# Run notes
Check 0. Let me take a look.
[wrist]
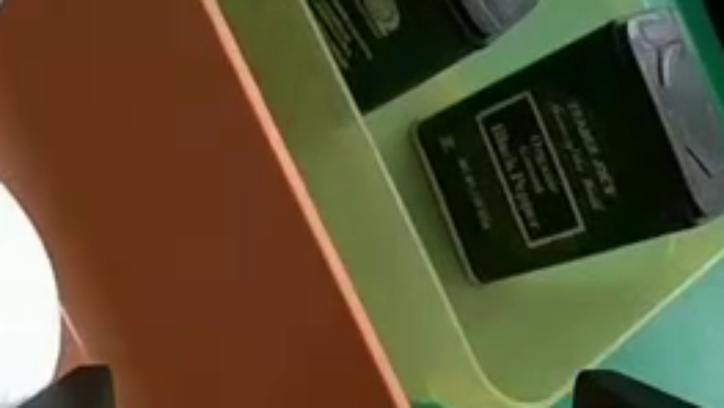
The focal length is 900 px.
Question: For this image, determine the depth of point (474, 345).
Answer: 26.6 centimetres

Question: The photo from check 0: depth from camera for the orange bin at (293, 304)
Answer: 17.3 centimetres

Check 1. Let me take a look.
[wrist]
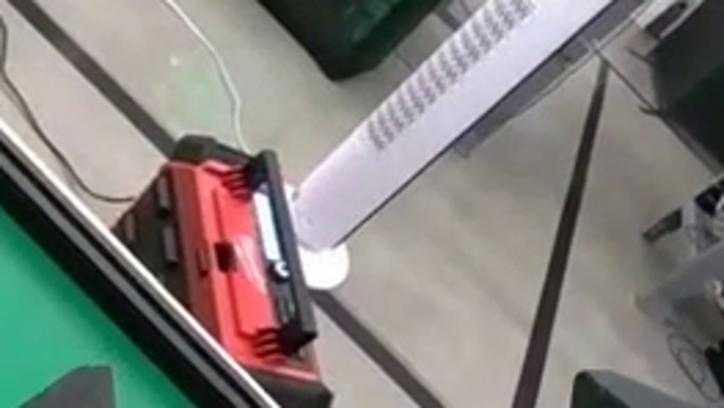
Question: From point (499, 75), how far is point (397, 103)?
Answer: 25.0 centimetres

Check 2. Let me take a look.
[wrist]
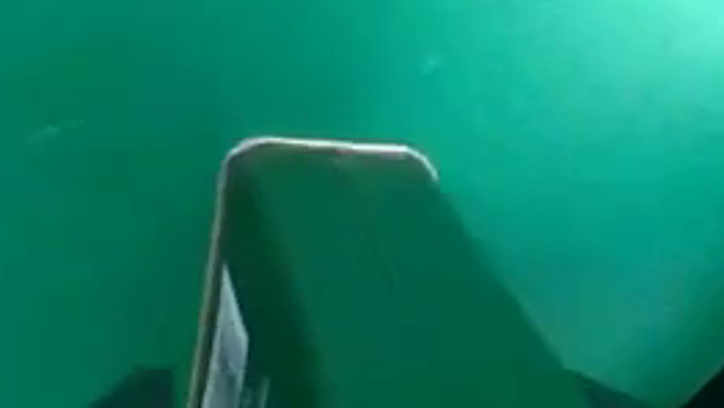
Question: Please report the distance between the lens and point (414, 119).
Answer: 13.6 centimetres

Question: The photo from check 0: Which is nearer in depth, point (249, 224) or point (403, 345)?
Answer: Point (249, 224)

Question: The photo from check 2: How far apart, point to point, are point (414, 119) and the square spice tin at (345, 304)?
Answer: 5.1 centimetres

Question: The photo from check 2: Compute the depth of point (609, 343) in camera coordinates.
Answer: 16.8 centimetres

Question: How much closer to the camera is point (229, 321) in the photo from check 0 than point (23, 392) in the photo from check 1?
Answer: 19.2 centimetres

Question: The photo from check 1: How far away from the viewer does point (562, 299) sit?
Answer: 314.2 centimetres

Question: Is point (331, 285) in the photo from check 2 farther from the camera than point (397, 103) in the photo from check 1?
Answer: No

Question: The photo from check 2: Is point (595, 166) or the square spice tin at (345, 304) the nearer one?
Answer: The square spice tin at (345, 304)

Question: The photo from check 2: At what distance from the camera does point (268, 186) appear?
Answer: 11.9 centimetres

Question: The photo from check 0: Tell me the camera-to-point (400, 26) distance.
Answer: 21.5 centimetres

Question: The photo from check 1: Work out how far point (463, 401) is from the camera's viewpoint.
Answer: 231.5 centimetres

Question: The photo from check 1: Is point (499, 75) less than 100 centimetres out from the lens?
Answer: No

